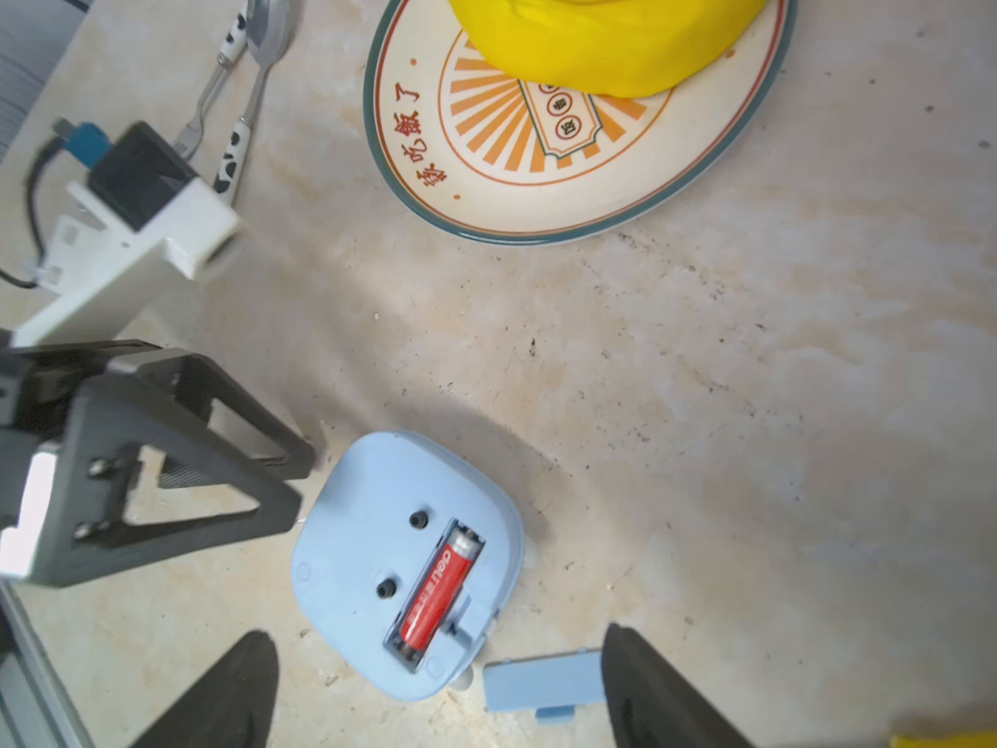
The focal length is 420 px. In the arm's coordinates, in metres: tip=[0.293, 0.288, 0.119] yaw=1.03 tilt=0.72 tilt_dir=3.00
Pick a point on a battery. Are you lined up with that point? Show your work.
Battery: pixel (439, 593)
Going straight down, the gripper lands at: (503, 575)
Error right in the image ≈ -0.025 m
Error up in the image ≈ -0.008 m
Image right, in the arm's axes = (cos(yaw), sin(yaw)) = (cos(1.03), sin(1.03)) = (0.515, 0.857)
Image up, in the arm's axes = (-sin(yaw), cos(yaw)) = (-0.857, 0.515)
Move = error right × image right + error up × image up = -0.025 × (0.515, 0.857) + (-0.008) × (-0.857, 0.515) = (-0.006, -0.026) m
Target = tip + move = (0.293, 0.288) + (-0.006, -0.026) = (0.287, 0.262) m
Distance to move = √((-0.006)² + (-0.026)²) = 0.027 m
Lined up (within 0.02 m)? 0.027 ≥ 0.02, so no
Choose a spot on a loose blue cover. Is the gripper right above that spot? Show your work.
Loose blue cover: pixel (545, 685)
Going straight down, the gripper lands at: (503, 575)
Error right in the image ≈ 0.010 m
Error up in the image ≈ -0.048 m
Image right, in the arm's axes = (cos(yaw), sin(yaw)) = (cos(1.03), sin(1.03)) = (0.515, 0.857)
Image up, in the arm's axes = (-sin(yaw), cos(yaw)) = (-0.857, 0.515)
Move = error right × image right + error up × image up = 0.010 × (0.515, 0.857) + (-0.048) × (-0.857, 0.515) = (0.046, -0.016) m
Target = tip + move = (0.293, 0.288) + (0.046, -0.016) = (0.339, 0.272) m
Distance to move = √(0.046² + (-0.016)²) = 0.049 m
Lined up (within 0.02 m)? 0.049 ≥ 0.02, so no
